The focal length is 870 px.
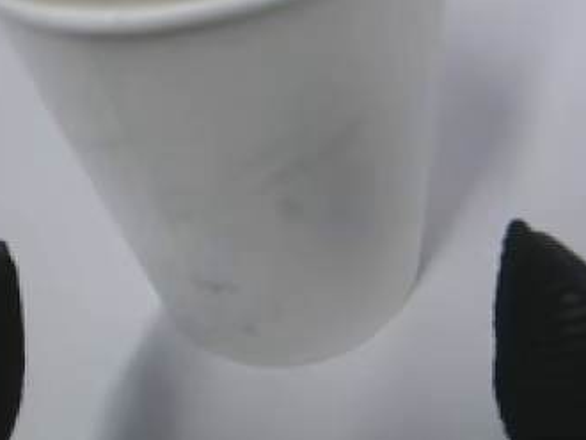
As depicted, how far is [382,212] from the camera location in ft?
0.438

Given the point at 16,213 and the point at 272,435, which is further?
the point at 16,213

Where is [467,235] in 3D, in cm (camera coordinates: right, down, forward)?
(3.4, 0.3, 17.4)

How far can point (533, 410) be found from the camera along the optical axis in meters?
0.112

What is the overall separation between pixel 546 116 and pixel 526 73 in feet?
0.051

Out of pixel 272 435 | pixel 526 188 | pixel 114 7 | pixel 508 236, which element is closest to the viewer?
pixel 114 7

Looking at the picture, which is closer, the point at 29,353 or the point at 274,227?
the point at 274,227

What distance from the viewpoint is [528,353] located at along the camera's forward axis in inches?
4.39

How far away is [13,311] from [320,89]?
50 mm

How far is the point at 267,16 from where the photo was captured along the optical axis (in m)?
0.093

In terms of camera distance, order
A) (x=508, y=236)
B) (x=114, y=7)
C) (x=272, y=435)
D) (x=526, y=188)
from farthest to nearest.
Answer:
(x=526, y=188) → (x=272, y=435) → (x=508, y=236) → (x=114, y=7)

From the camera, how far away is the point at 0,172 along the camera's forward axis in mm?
204

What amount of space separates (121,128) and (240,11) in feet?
0.077

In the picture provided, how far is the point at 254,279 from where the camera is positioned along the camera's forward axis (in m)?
0.131

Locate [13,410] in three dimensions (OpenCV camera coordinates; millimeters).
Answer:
(-37, 25, 119)

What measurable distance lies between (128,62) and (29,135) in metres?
0.126

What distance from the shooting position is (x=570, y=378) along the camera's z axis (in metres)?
0.100

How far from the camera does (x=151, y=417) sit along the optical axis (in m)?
0.156

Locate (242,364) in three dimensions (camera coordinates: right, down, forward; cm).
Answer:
(-0.9, 2.6, 16.1)

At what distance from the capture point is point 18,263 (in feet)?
0.605

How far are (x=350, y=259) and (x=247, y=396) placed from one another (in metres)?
0.036

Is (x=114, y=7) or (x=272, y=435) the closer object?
(x=114, y=7)
